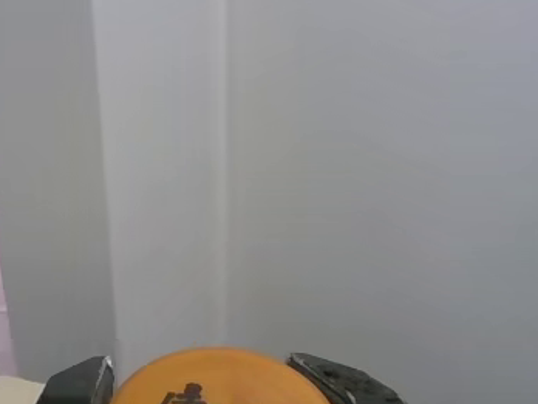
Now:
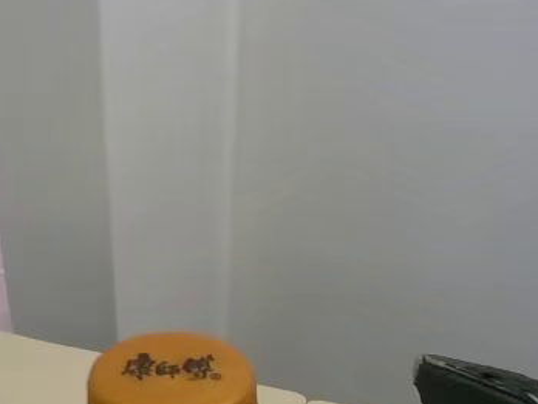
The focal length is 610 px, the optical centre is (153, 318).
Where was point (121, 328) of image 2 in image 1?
[122, 358]
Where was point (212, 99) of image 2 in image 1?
[205, 134]
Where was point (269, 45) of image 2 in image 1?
[259, 81]
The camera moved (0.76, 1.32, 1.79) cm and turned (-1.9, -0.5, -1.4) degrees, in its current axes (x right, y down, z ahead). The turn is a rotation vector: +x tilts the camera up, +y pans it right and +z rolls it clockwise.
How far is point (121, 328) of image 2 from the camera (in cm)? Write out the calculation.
In image 1: (122, 358)
Lens distortion: small
Without the rotation = (122, 358) rotated by (1.9, 0.5, 1.4) degrees = (127, 337)
Shift in y = 337 - 328 = 9 px, too small to triangulate
Depth ≈ 81.9 cm
